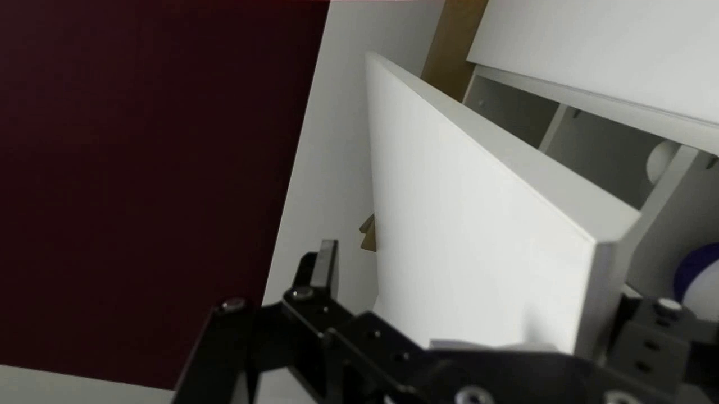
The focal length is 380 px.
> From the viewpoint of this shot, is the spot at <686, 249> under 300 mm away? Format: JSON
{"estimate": false}
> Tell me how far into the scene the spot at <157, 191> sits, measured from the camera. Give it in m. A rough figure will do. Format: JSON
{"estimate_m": 1.43}
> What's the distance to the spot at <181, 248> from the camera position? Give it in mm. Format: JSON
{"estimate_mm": 1525}
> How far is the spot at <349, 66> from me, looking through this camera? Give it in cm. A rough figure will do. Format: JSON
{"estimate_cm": 117}
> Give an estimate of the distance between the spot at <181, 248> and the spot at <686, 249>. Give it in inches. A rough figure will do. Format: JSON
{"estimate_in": 61}
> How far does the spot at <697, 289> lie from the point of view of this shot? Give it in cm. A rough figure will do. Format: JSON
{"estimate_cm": 33}
